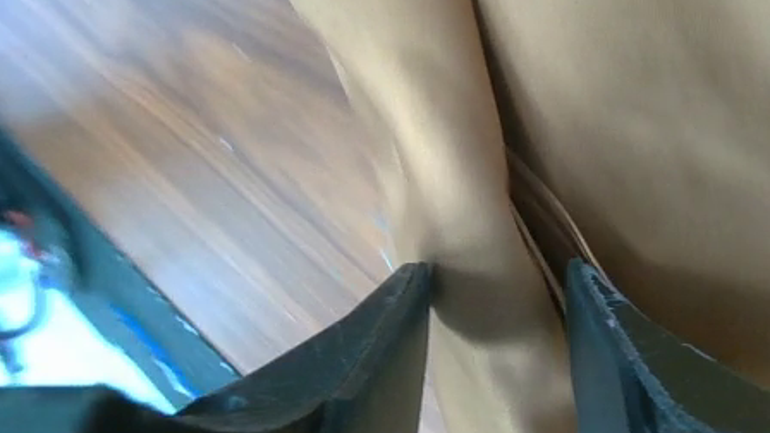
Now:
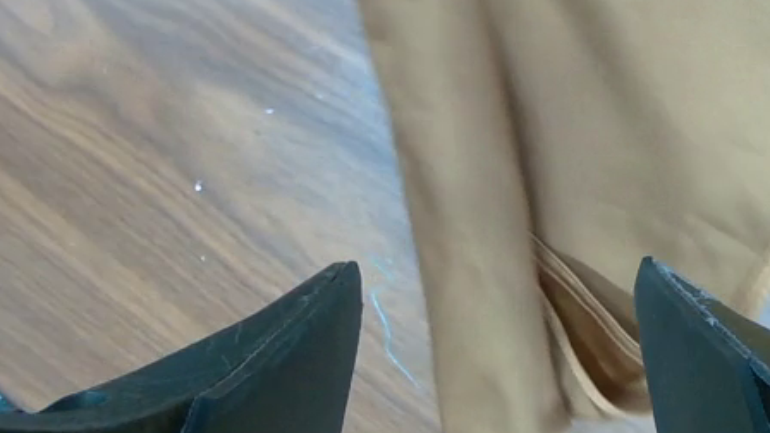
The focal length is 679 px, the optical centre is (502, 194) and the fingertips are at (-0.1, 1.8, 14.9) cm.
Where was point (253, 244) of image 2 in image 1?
[278, 199]
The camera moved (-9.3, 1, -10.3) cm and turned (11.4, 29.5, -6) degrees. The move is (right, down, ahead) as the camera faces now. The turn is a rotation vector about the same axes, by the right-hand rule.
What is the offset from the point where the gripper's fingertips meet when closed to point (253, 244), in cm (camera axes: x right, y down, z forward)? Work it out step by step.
In image 1: (278, 199)
Lens distortion: small
Without the rotation = (278, 199) rotated by (-11.4, -29.5, 6) degrees = (-267, 312)
Shift in x = -267 - 253 = -520 px
Pixels from centre = -267 - 502 = -769 px
Depth = (focal length * move right - pixels from centre * move ahead) / shift = (679 * (-9.3) - (-769) * (-10.3)) / (-520) = (-6314.7 - 7920.7) / (-520) = -14235.4 / (-520) = 27.4 cm
Right of the camera = (x - centre x) * depth / focal length = (253 - 502) * 27.4 / 679 = -10.0 cm
Down from the camera = (y - centre y) * depth / focal length = (244 - 194) * 27.4 / 679 = 2.0 cm
Offset = (right, down, depth) - fingertips = (-10.0, 2.0, 27.4) - (-0.1, 1.8, 14.9) = (-9.9, 0.2, 12.5) cm
Between the fingers? no
